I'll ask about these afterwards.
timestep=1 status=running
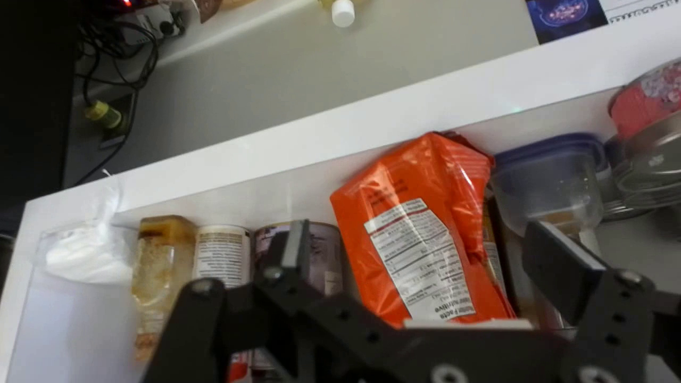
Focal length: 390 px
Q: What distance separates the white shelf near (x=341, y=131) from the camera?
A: Roughly 26.9 cm.
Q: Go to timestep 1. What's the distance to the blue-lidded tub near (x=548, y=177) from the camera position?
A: Roughly 25.6 cm.
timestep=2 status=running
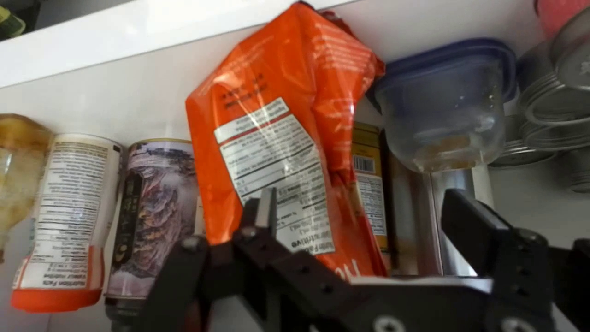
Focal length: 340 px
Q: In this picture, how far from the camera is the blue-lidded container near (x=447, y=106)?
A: Roughly 18.0 cm.
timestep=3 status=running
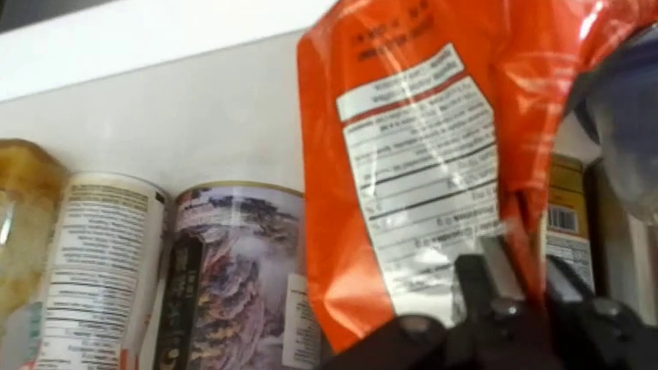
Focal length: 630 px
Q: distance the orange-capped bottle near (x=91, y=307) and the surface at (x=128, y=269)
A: Roughly 2.7 cm.
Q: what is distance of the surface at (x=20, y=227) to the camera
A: Roughly 32.8 cm.
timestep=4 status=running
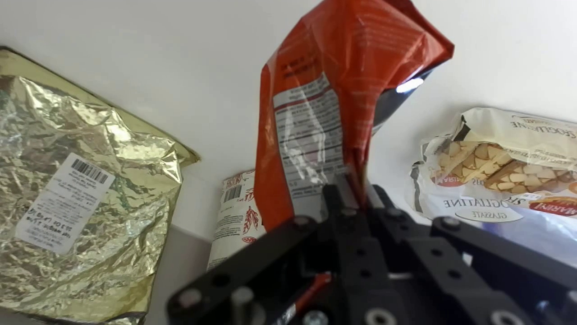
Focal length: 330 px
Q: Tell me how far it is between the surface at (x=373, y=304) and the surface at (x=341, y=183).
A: Roughly 8.3 cm.
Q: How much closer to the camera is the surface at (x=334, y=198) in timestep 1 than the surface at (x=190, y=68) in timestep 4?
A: 10.6 cm.
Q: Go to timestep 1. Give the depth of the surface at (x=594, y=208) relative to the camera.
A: Roughly 25.6 cm.
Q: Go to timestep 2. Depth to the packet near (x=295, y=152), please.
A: Roughly 15.8 cm.
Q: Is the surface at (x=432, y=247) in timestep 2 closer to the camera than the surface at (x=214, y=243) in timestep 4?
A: Yes.
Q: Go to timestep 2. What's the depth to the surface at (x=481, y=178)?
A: Roughly 23.5 cm.
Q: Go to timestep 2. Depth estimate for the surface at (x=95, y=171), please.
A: Roughly 29.3 cm.
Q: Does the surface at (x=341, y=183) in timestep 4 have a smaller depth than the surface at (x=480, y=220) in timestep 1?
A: Yes.
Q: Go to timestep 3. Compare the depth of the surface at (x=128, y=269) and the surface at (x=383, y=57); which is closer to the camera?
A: The surface at (x=383, y=57).
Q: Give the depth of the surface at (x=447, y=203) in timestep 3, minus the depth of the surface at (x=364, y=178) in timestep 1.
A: -9.5 cm.
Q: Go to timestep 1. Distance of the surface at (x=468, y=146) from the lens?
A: Roughly 24.9 cm.
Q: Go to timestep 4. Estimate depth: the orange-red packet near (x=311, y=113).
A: Roughly 16.9 cm.
